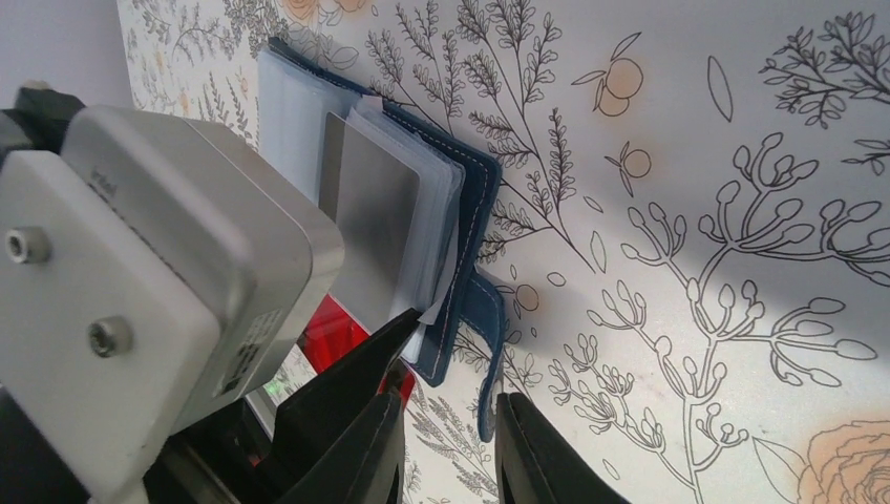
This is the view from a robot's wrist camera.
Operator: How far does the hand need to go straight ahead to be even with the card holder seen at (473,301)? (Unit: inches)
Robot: 2.7 inches along the approach axis.
